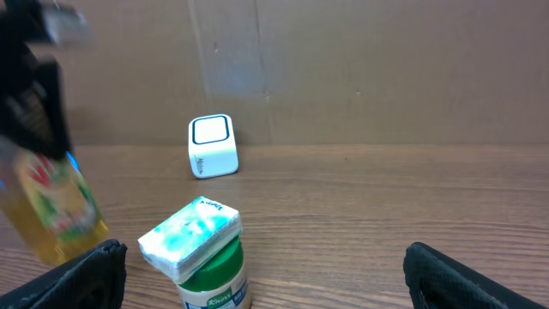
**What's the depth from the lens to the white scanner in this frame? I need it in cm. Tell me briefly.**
The depth of the white scanner is 52.4 cm.

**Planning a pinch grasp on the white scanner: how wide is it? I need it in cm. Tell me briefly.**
The true width of the white scanner is 8.8 cm.

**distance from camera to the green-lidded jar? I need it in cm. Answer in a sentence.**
The green-lidded jar lies at roughly 23.3 cm from the camera.

